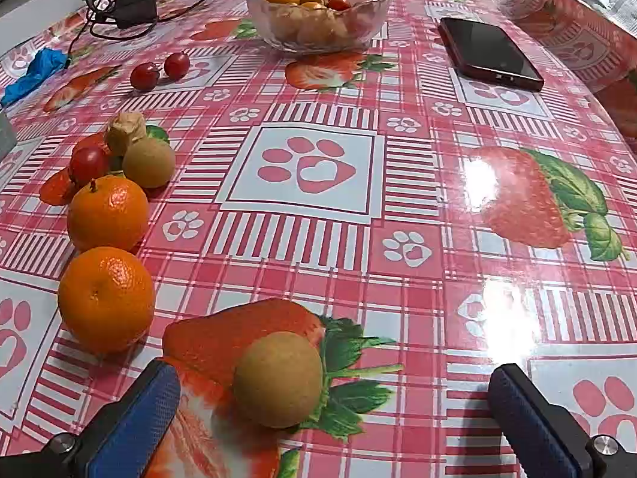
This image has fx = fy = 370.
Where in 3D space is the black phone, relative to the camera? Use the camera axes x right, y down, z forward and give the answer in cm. (13.4, -18.6, 27.2)
